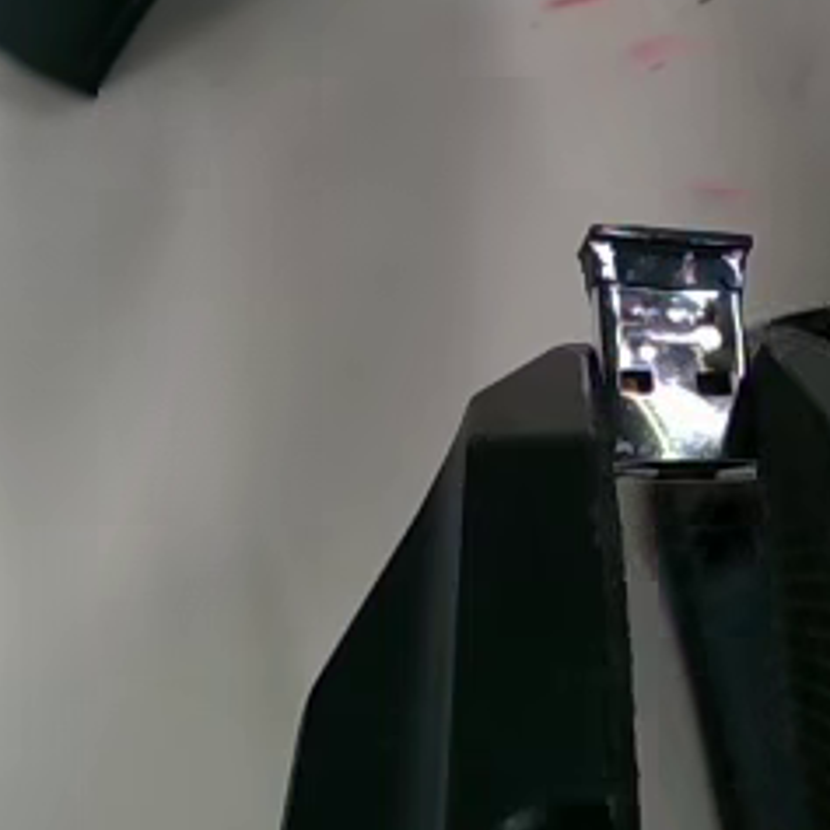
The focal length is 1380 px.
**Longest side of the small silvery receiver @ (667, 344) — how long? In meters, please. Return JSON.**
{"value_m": 0.018}

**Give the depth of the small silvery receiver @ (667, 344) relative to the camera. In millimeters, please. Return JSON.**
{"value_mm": 102}

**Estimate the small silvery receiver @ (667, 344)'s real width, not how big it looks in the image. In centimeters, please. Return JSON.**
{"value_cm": 1.1}

